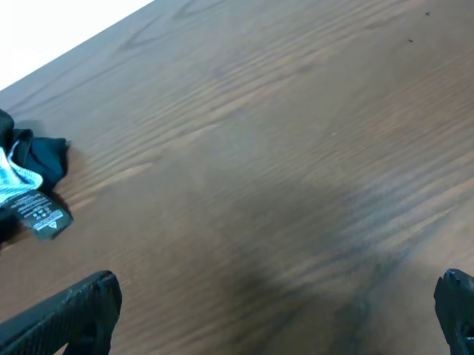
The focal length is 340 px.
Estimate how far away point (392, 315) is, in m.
0.180
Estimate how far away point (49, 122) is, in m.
0.419
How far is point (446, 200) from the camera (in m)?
0.205
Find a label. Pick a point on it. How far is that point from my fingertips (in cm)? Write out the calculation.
Where the fingertips would meet: at (276, 288), depth: about 9.5 cm
Label: at (39, 212), depth: about 29.0 cm
Ahead = object depth - fingertip depth = 29.0 - 9.5 = 19.5 cm
Right of the fingertips: about -20.8 cm
Down from the fingertips: about 0.3 cm
Straight-line distance = sqrt(ahead^2 + right^2 + down^2) = sqrt(19.5^2 + (-20.8)^2 + 0.3^2) = 28.5 cm
